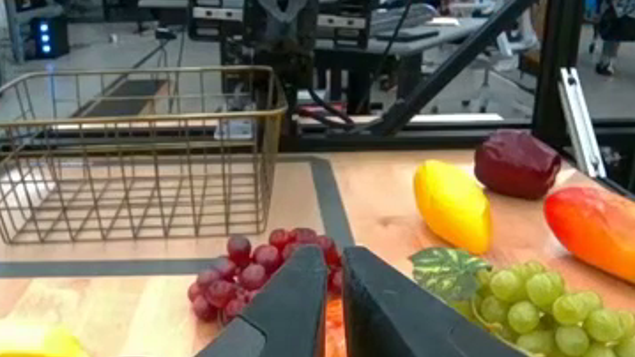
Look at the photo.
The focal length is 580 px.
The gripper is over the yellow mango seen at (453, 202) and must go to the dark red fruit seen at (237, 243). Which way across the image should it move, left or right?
left

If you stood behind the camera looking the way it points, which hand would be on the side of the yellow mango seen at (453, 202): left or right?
right

